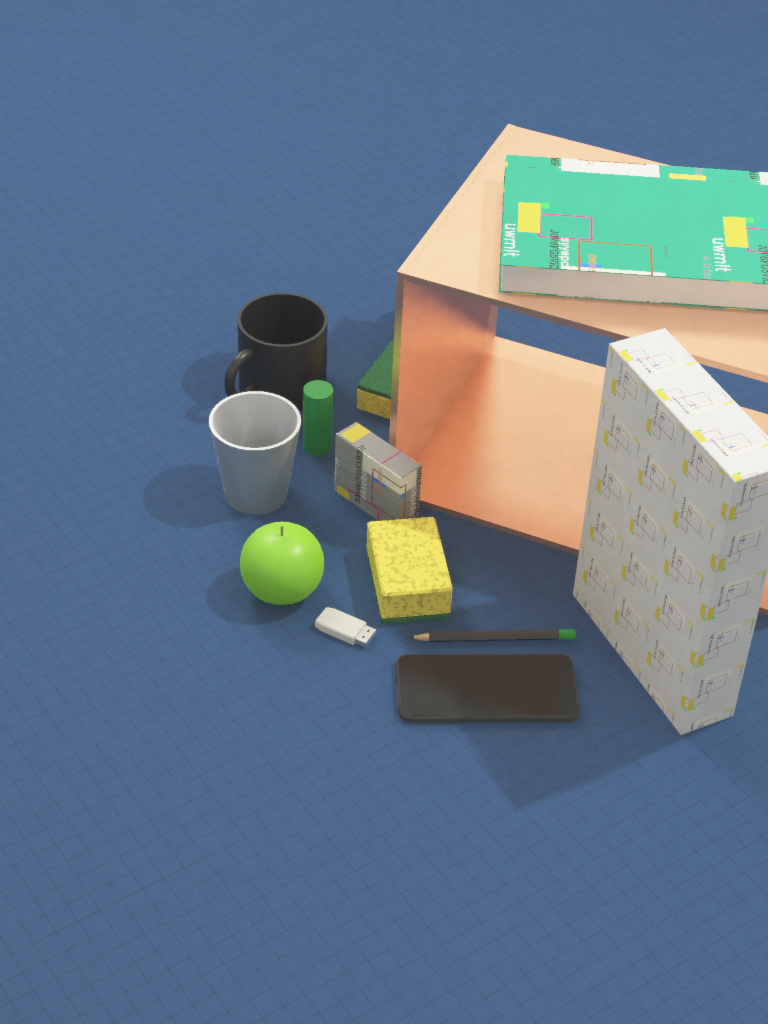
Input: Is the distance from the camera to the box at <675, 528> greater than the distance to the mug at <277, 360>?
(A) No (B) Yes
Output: (A)
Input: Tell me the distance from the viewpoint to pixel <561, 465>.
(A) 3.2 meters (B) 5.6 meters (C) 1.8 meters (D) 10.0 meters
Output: (C)
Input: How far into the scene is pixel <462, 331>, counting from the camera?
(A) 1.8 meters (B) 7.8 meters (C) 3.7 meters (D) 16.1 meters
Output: (A)
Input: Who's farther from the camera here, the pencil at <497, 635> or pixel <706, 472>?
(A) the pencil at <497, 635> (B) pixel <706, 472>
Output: (A)
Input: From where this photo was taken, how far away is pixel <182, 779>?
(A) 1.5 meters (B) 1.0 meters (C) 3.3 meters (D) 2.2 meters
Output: (A)
